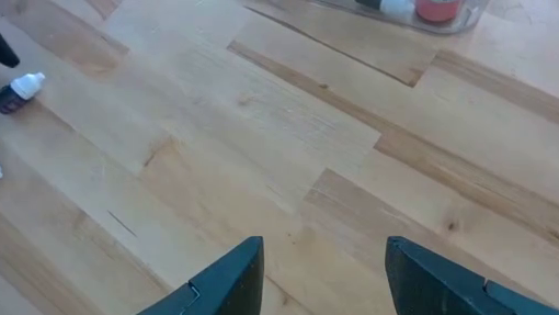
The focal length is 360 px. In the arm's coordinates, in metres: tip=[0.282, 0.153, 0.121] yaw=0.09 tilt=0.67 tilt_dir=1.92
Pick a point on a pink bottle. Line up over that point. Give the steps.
Pink bottle: pixel (433, 14)
Going straight down, the gripper lands at: (356, 279)
Error right in the image ≈ 0.067 m
Error up in the image ≈ 0.197 m
Image right, in the arm's axes = (cos(yaw), sin(yaw)) = (cos(0.09), sin(0.09)) = (0.996, 0.090)
Image up, in the arm's axes = (-sin(yaw), cos(yaw)) = (-0.090, 0.996)
Move = error right * image right + error up * image up = 0.067 * (0.996, 0.090) + 0.197 * (-0.090, 0.996) = (0.049, 0.202) m
New position = tip + move = (0.282, 0.153) + (0.049, 0.202) = (0.331, 0.355) m
Distance to move = sqrt(0.049^2 + 0.202^2) = 0.208 m
Lined up already (within 0.02 m)? 0.208 >= 0.02, so no
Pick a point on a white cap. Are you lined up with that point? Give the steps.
White cap: pixel (26, 85)
Going straight down, the gripper lands at: (356, 279)
Error right in the image ≈ -0.284 m
Error up in the image ≈ 0.171 m
Image right, in the arm's axes = (cos(yaw), sin(yaw)) = (cos(0.09), sin(0.09)) = (0.996, 0.090)
Image up, in the arm's axes = (-sin(yaw), cos(yaw)) = (-0.090, 0.996)
Move = error right * image right + error up * image up = -0.284 * (0.996, 0.090) + 0.171 * (-0.090, 0.996) = (-0.298, 0.145) m
New position = tip + move = (0.282, 0.153) + (-0.298, 0.145) = (-0.016, 0.298) m
Distance to move = sqrt((-0.298)^2 + 0.145^2) = 0.331 m
Lined up (within 0.02 m)? 0.331 >= 0.02, so no
